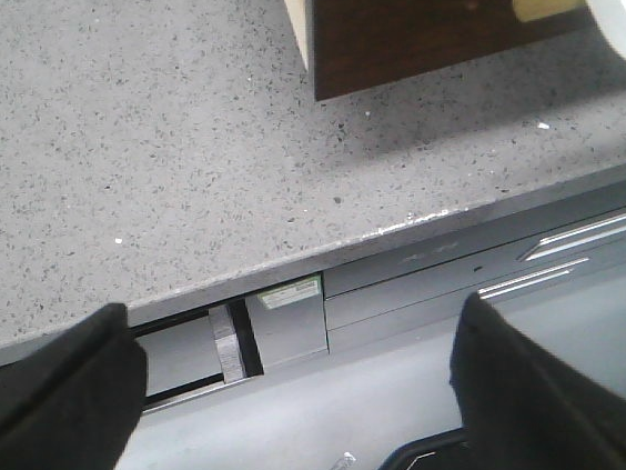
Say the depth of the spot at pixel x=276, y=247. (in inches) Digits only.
10.7
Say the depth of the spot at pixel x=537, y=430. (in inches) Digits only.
3.3
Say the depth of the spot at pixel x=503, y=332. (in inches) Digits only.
3.8
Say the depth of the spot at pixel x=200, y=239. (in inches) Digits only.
10.8
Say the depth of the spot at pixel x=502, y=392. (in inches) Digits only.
3.7
